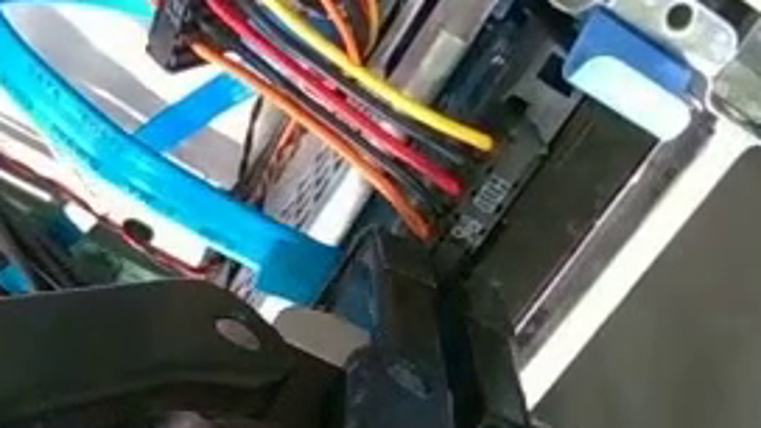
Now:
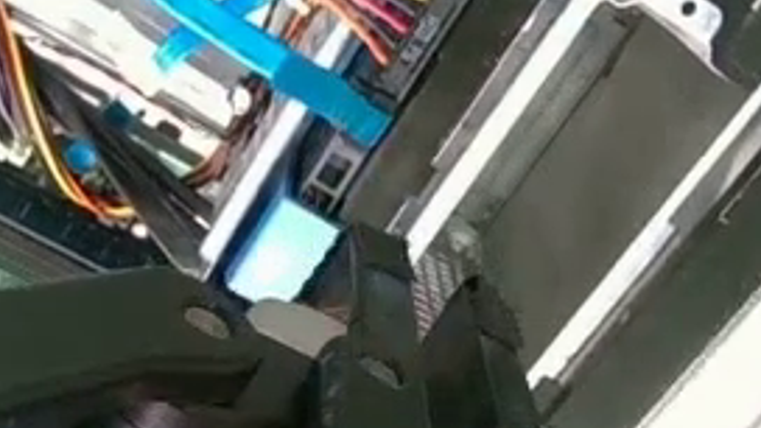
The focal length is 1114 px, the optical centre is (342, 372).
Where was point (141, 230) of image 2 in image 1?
hidden
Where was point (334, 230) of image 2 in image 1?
out of view
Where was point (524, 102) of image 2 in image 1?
[626, 284]
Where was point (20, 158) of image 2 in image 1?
out of view
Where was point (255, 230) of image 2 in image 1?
out of view
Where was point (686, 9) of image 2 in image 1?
out of view
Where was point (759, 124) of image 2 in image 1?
out of view
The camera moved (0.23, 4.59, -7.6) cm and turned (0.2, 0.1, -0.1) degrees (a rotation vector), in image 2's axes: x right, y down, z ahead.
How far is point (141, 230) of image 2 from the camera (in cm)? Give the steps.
In image 1: hidden, so can't triangulate
Depth by eye ≈ 39.1 cm
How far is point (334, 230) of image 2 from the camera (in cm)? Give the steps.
In image 1: out of view, so can't triangulate
Depth by eye ≈ 25.1 cm
